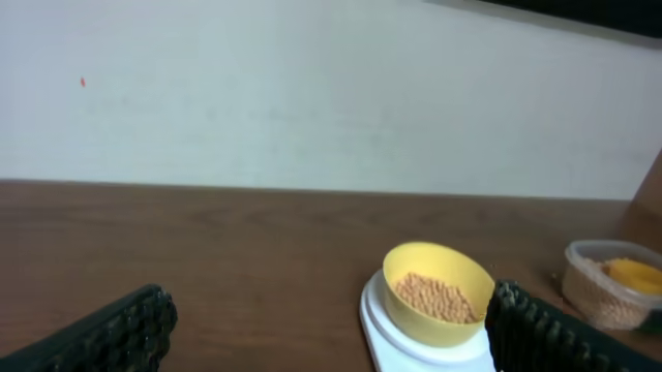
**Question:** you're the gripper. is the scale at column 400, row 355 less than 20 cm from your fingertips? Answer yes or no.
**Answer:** No.

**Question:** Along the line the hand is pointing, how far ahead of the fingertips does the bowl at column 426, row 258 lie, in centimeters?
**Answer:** 25.3 cm.

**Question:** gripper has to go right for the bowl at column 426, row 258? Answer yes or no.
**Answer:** Yes.

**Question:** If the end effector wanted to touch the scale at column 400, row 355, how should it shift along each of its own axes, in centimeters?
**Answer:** 6.5 cm to the right; 21.9 cm down; 14.9 cm forward.

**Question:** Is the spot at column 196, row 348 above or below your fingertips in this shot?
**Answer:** Below.

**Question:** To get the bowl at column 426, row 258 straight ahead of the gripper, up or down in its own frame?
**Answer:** Down.

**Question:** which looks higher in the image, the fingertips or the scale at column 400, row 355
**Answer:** The fingertips.

